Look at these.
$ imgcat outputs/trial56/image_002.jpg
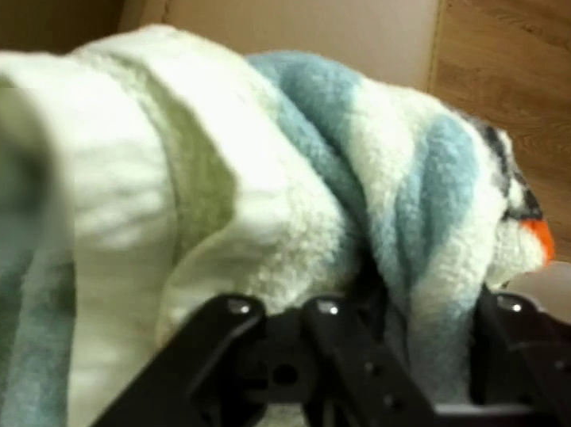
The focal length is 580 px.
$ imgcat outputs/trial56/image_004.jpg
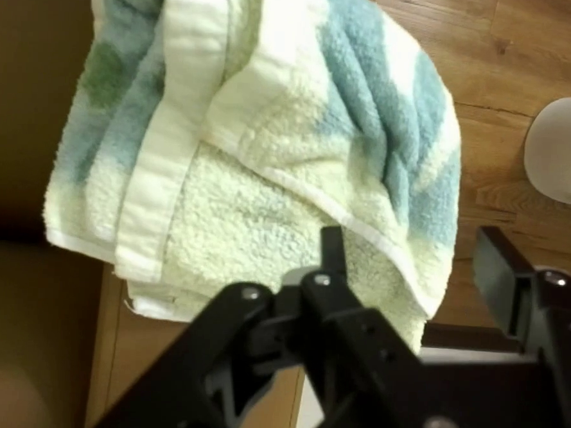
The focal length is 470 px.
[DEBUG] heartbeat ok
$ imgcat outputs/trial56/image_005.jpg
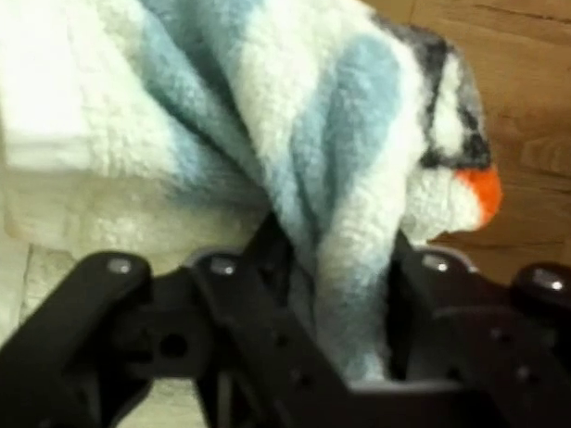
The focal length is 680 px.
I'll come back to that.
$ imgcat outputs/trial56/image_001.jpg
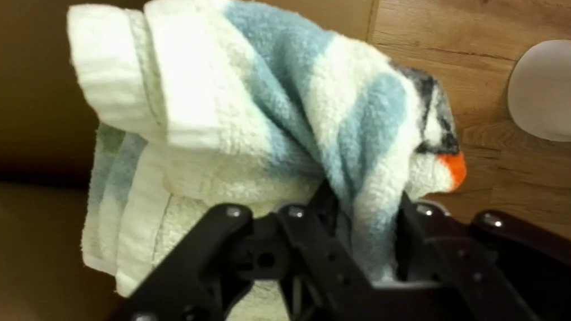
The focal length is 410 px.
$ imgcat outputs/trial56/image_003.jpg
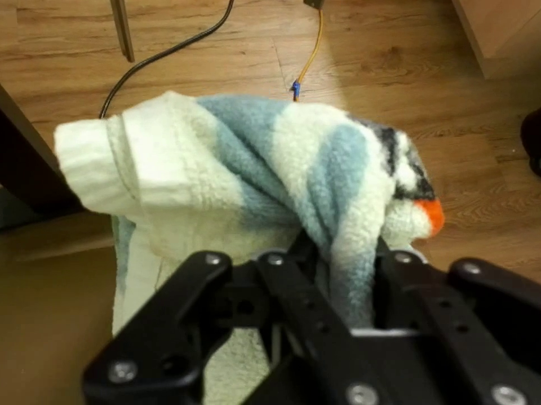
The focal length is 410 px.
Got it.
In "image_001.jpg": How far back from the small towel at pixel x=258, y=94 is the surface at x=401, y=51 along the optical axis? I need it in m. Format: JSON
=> {"result_m": 0.765}
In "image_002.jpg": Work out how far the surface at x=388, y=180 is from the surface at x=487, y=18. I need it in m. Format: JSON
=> {"result_m": 1.080}
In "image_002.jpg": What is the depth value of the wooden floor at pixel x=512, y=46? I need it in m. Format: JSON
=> {"result_m": 1.108}
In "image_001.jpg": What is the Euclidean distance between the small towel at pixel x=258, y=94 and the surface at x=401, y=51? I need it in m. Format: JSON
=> {"result_m": 0.840}
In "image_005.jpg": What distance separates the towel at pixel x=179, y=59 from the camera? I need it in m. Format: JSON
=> {"result_m": 0.148}
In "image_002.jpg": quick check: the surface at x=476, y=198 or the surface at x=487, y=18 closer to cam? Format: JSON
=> {"result": "surface at x=476, y=198"}
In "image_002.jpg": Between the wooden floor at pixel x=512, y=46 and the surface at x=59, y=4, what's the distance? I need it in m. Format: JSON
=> {"result_m": 0.948}
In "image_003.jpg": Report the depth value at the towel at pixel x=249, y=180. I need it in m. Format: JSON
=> {"result_m": 0.153}
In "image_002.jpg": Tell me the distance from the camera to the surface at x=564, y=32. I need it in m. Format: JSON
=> {"result_m": 1.163}
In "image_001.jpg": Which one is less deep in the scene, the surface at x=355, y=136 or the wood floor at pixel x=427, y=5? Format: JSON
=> {"result": "surface at x=355, y=136"}
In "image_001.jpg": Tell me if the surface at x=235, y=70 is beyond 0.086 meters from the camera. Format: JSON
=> {"result": true}
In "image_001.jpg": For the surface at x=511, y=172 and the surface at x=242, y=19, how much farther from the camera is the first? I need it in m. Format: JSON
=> {"result_m": 0.870}
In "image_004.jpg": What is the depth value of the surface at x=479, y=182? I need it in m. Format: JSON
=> {"result_m": 0.994}
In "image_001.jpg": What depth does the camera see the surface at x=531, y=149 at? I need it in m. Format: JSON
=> {"result_m": 1.025}
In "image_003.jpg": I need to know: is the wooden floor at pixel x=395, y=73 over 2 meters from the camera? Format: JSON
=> {"result": false}
